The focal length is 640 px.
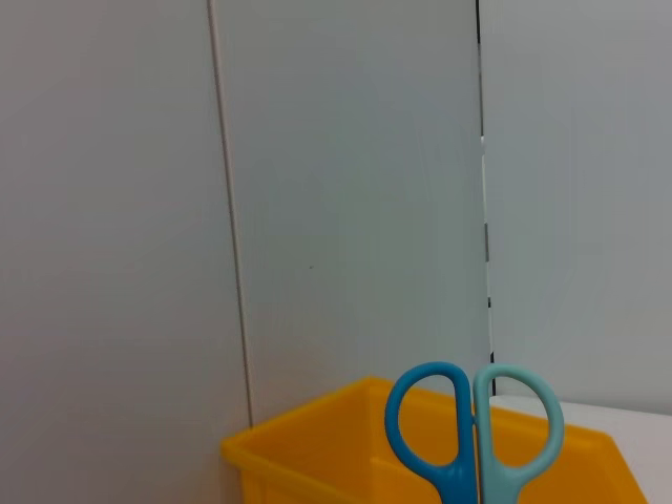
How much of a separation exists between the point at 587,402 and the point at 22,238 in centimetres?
62.0

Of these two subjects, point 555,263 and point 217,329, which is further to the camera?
point 555,263

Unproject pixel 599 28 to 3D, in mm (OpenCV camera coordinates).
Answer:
(269, -225, 643)

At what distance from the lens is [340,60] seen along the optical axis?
492 millimetres

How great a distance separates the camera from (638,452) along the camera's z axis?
1.936 ft

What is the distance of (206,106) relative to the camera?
1.256 feet

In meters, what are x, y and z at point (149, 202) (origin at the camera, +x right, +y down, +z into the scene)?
(-0.098, -0.029, 0.352)

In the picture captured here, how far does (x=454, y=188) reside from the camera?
2.176ft

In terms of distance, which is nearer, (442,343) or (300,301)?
(300,301)

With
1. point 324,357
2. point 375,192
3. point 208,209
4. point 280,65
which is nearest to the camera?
point 208,209

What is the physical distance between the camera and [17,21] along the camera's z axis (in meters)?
0.29

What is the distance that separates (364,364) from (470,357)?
222 millimetres

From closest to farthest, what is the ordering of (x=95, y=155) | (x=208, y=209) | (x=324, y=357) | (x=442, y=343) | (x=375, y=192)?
(x=95, y=155), (x=208, y=209), (x=324, y=357), (x=375, y=192), (x=442, y=343)

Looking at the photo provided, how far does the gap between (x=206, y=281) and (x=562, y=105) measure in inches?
18.12

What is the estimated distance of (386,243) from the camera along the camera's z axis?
1.821ft

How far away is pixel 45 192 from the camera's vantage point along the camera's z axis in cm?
30.4

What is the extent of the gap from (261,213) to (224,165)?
45 millimetres

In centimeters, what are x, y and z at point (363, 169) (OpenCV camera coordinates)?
(2.9, -7.0, 52.2)

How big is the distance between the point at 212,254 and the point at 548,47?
1.514 ft

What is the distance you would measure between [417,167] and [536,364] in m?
0.29

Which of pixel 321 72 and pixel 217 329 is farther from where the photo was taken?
pixel 321 72

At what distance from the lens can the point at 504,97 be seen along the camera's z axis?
2.295ft

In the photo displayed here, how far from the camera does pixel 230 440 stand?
1.306ft
